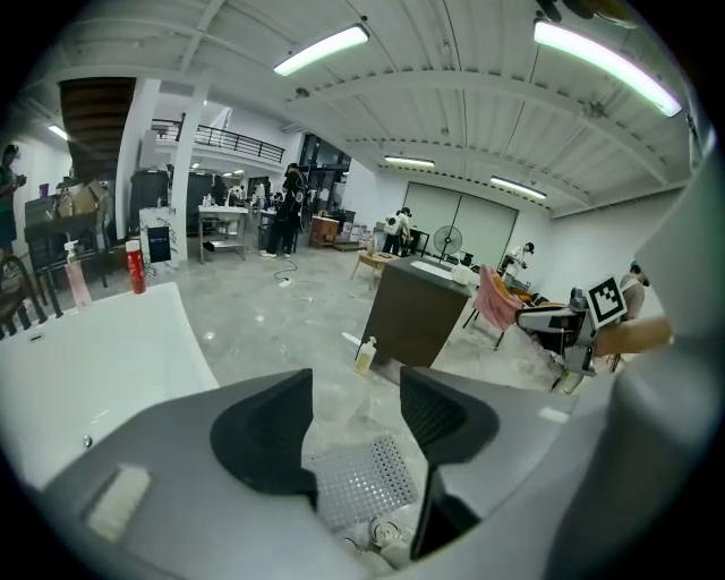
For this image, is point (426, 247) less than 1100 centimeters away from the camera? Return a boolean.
True
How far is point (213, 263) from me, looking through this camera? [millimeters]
2094 millimeters
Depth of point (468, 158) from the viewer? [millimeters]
2552 millimeters
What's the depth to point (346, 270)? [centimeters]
316.4 centimeters
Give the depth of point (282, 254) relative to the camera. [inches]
121.4 inches
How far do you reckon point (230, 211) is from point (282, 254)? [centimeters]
123.5 centimeters
